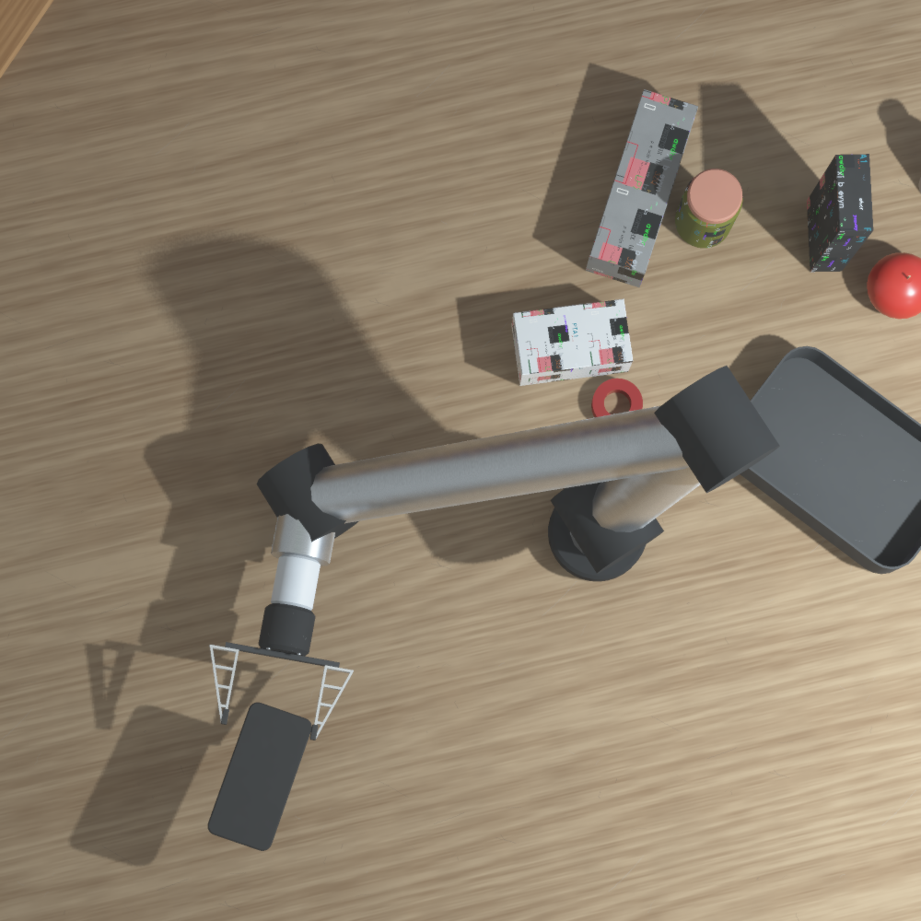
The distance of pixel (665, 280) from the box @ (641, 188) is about 0.12 m.
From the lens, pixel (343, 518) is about 2.25 m away.
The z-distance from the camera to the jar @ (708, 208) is 2.32 m.
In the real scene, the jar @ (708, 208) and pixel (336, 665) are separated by 0.67 m, point to point.
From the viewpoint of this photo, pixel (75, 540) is 2.37 m away.
